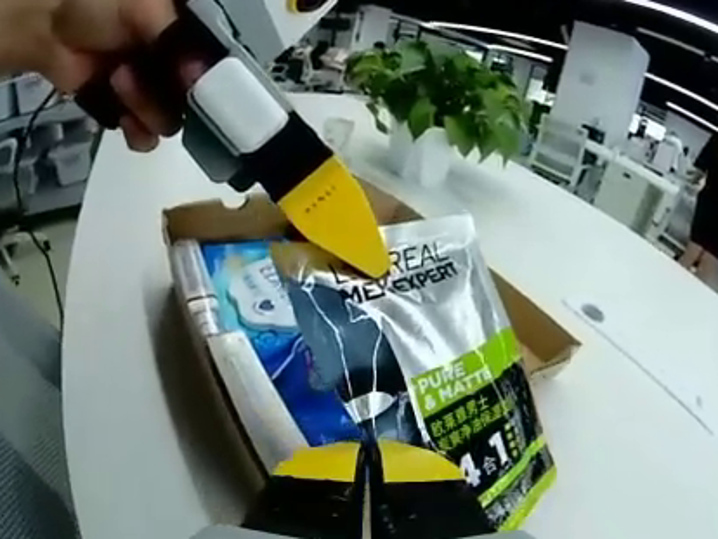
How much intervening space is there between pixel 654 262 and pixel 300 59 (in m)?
6.287

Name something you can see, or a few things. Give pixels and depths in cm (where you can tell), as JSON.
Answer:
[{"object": "white table", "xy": [696, 432]}, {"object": "potted plant", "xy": [450, 101], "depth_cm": 60.0}, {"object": "silver pouch", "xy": [415, 352], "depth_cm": 13.2}, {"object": "open shoe box", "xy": [198, 220], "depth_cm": 33.7}, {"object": "blue wipes pack", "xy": [250, 328]}, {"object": "pale tube", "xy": [195, 278], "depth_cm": 29.3}]

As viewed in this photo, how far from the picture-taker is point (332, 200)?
12.3 cm

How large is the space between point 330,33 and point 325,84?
130.7cm

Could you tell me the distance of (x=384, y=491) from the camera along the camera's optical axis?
0.076 metres

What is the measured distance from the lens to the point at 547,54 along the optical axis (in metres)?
4.713

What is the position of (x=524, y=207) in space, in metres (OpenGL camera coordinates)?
(0.368, 0.139, -0.751)

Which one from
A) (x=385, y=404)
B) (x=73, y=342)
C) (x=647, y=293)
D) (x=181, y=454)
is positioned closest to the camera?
(x=385, y=404)

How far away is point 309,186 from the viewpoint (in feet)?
0.397

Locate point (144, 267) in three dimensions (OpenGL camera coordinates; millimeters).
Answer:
(-245, 2, -369)

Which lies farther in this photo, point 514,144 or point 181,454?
point 514,144

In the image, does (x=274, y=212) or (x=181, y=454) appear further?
(x=274, y=212)

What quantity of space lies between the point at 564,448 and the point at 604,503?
67 mm

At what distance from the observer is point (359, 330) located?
0.422 feet

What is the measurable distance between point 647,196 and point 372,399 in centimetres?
328.6

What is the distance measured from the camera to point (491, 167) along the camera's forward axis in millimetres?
994

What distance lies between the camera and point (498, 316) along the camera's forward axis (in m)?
0.159

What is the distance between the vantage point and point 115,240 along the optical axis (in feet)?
1.327
